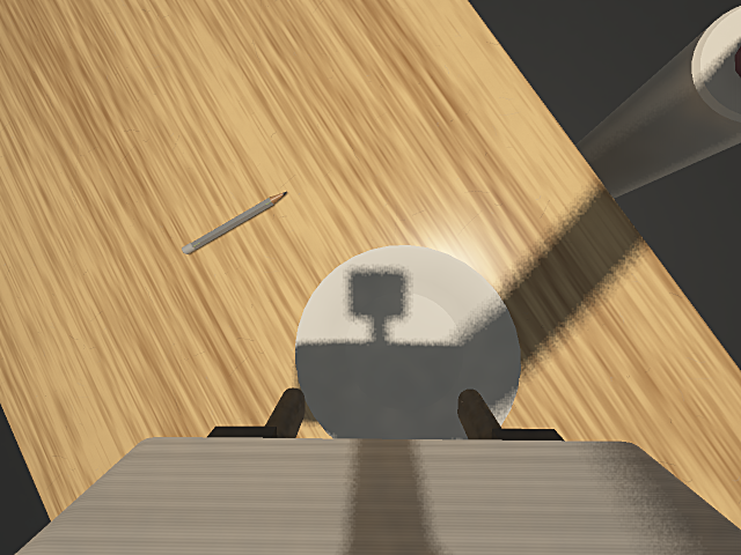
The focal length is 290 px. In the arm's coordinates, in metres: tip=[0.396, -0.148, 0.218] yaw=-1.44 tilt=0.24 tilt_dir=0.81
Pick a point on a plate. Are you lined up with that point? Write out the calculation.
Plate: pixel (404, 346)
Spot straight below the gripper: (398, 346)
Gap right in the image ~ 0.005 m
Gap up in the image ~ 0.000 m
Image right, in the arm's axes = (cos(yaw), sin(yaw)) = (cos(-1.44), sin(-1.44)) = (0.130, -0.991)
Image up, in the arm's axes = (-sin(yaw), cos(yaw)) = (0.991, 0.130)
Move = gap right * image right + gap up * image up = 0.005 * (0.130, -0.991) + 0.000 * (0.991, 0.130) = (0.001, -0.005) m
Target = tip + move = (0.396, -0.148) + (0.001, -0.005) = (0.397, -0.153) m
Length of the move = sqrt(0.001**2 + (-0.005)**2) = 0.005 m
Lined up (within 0.02 m)? 0.005 < 0.02, so yes
